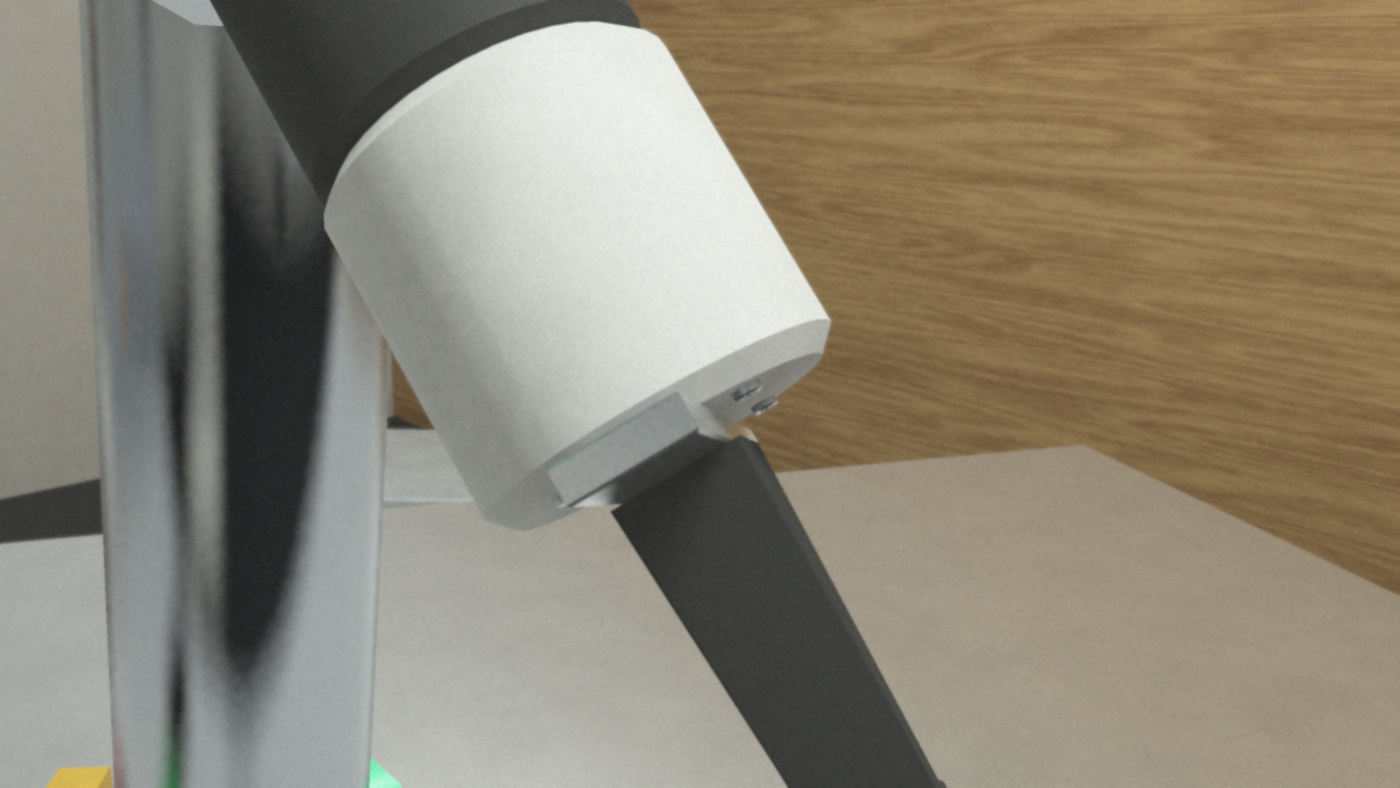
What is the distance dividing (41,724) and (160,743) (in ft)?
1.684

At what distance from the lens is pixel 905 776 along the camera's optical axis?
0.648 feet

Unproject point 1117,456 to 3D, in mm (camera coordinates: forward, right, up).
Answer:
(2534, 822, -123)

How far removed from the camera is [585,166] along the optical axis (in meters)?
0.188

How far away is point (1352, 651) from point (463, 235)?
980 mm

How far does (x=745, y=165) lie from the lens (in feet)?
10.104

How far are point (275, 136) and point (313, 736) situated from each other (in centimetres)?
19.1

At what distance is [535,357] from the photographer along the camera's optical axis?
18.5 cm

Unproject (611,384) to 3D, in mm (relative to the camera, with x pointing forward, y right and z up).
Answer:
(182, -13, 1)

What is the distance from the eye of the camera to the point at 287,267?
13.41 inches

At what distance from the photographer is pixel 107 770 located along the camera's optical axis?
72.6 centimetres

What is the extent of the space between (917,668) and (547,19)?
2.626 feet

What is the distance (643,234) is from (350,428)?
0.213m

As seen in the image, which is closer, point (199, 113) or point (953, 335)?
point (199, 113)

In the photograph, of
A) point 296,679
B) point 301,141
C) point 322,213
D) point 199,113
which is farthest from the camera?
point 296,679

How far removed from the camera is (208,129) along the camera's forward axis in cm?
32.1

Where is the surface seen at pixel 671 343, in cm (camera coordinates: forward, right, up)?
(18.3, -0.4, 0.7)

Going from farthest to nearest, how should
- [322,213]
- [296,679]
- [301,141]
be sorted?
[296,679] → [322,213] → [301,141]

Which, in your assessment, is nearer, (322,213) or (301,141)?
(301,141)

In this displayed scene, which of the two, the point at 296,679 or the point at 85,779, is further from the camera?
the point at 85,779

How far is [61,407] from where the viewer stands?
140.60 inches

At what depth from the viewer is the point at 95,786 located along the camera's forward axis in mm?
710
